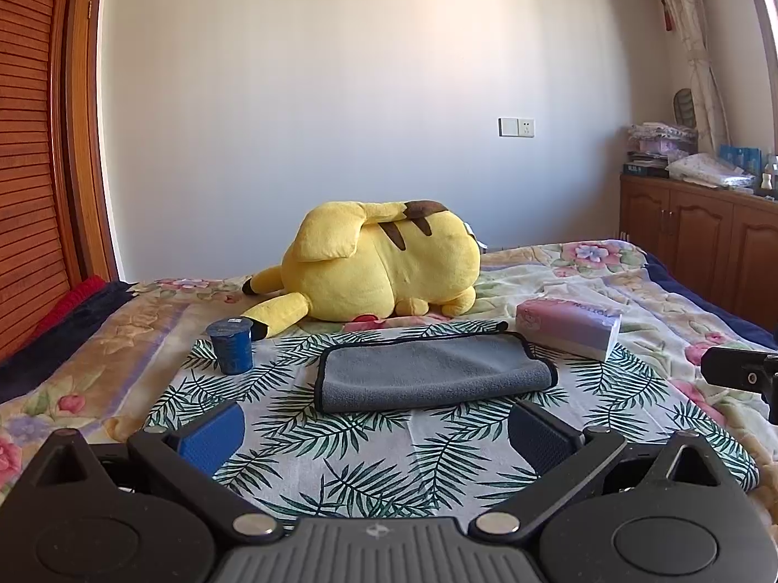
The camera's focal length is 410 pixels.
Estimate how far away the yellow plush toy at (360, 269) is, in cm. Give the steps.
Real span ≈ 20.5 cm
Edges: (353, 202), (366, 314)
Span in pixels = √((366 - 353)² + (314 - 202)²) = 113 px
Distance = focal length × real span / span in pixels = 410 × 20.5 / 113 = 74.4 cm
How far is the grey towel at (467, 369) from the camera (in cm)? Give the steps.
Real span ≈ 27.5 cm
Edges: (317, 381), (549, 363)
Span in pixels = √((549 - 317)² + (381 - 363)²) = 233 px
Distance = focal length × real span / span in pixels = 410 × 27.5 / 233 = 48.4 cm
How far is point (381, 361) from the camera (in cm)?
53.8
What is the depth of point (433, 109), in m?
1.550
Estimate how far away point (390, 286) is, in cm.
74.3
